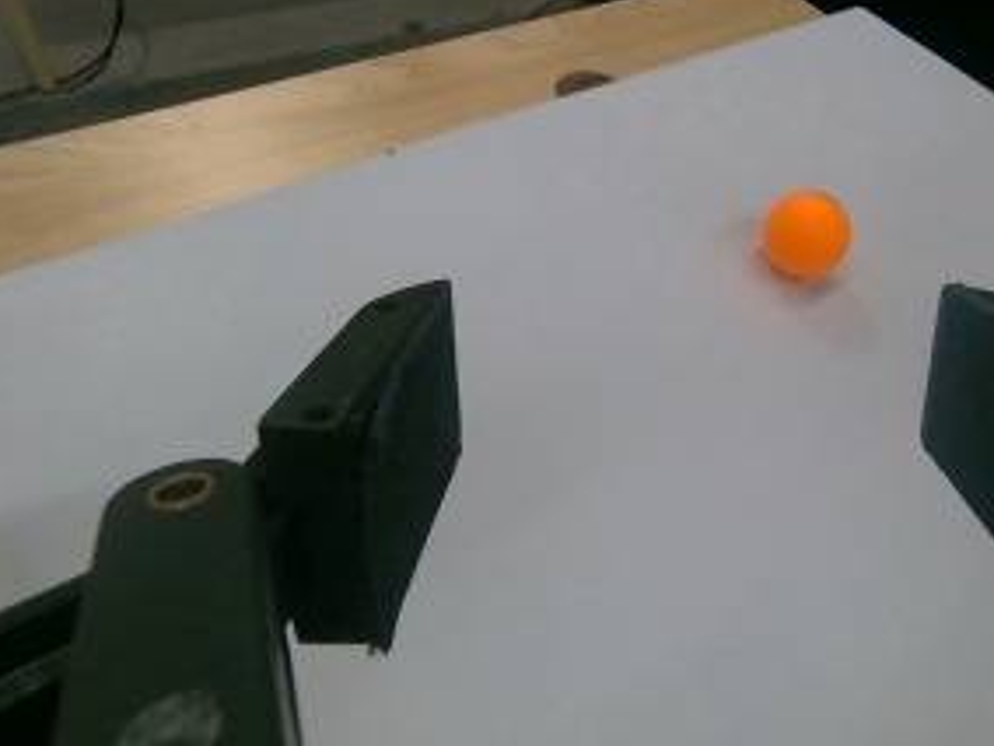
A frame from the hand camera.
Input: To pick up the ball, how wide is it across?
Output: 4.0 centimetres
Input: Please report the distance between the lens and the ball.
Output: 34.4 centimetres
